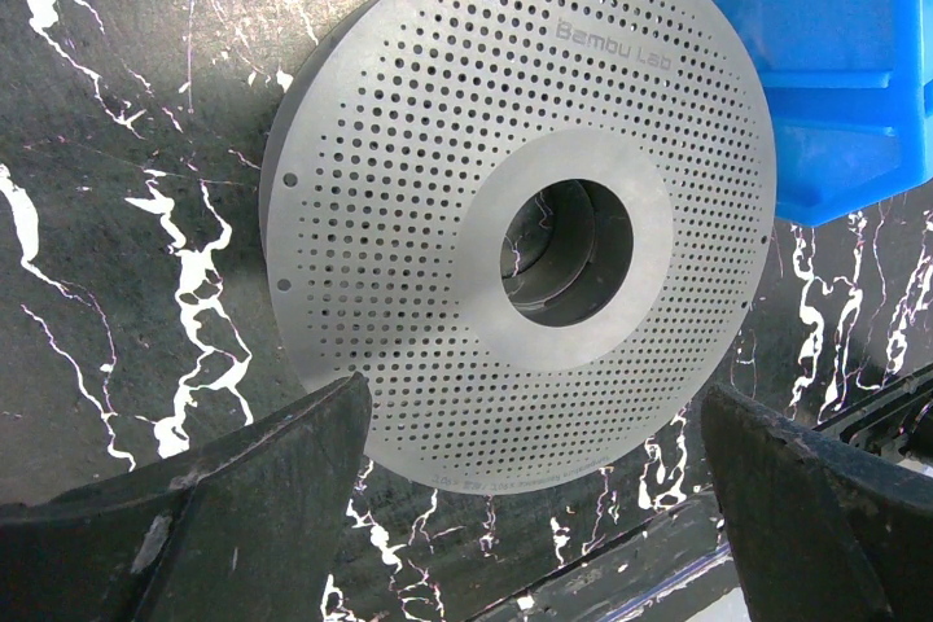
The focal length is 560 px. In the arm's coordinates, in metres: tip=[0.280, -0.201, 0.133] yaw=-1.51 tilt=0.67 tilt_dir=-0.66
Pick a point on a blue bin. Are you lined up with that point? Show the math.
Blue bin: pixel (849, 55)
Where the gripper would land if lowered straight down: (464, 319)
Gap right in the image: about 0.144 m
Gap up in the image: about 0.084 m
Image right, in the arm's axes = (cos(yaw), sin(yaw)) = (cos(-1.51), sin(-1.51)) = (0.061, -0.998)
Image up, in the arm's axes = (-sin(yaw), cos(yaw)) = (0.998, 0.061)
Move = gap right * image right + gap up * image up = 0.144 * (0.061, -0.998) + 0.084 * (0.998, 0.061) = (0.093, -0.139) m
New position = tip + move = (0.280, -0.201) + (0.093, -0.139) = (0.373, -0.340) m
Distance to move = sqrt(0.093^2 + (-0.139)^2) = 0.167 m
Lined up (within 0.02 m)? 0.167 >= 0.02, so no
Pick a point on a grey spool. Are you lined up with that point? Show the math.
Grey spool: pixel (471, 110)
Where the gripper would land if lowered straight down: (464, 319)
Gap right in the image: about 0.006 m
Gap up in the image: about 0.066 m
Image right, in the arm's axes = (cos(yaw), sin(yaw)) = (cos(-1.51), sin(-1.51)) = (0.061, -0.998)
Image up, in the arm's axes = (-sin(yaw), cos(yaw)) = (0.998, 0.061)
Move = gap right * image right + gap up * image up = 0.006 * (0.061, -0.998) + 0.066 * (0.998, 0.061) = (0.066, -0.002) m
New position = tip + move = (0.280, -0.201) + (0.066, -0.002) = (0.346, -0.203) m
Distance to move = sqrt(0.066^2 + (-0.002)^2) = 0.066 m
Lined up (within 0.02 m)? 0.066 >= 0.02, so no
